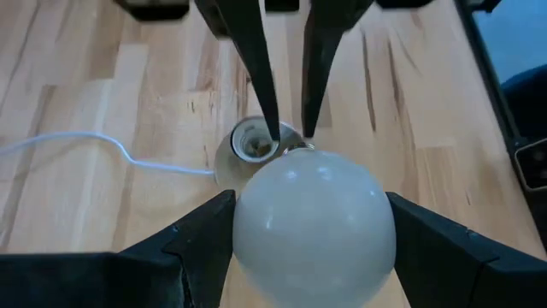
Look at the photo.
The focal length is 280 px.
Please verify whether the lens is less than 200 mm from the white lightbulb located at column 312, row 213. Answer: Yes
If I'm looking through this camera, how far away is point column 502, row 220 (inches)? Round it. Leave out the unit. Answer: 10
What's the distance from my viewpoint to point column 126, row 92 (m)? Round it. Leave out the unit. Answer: 0.32
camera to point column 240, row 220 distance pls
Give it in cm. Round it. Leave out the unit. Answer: 9
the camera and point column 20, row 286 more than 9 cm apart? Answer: No
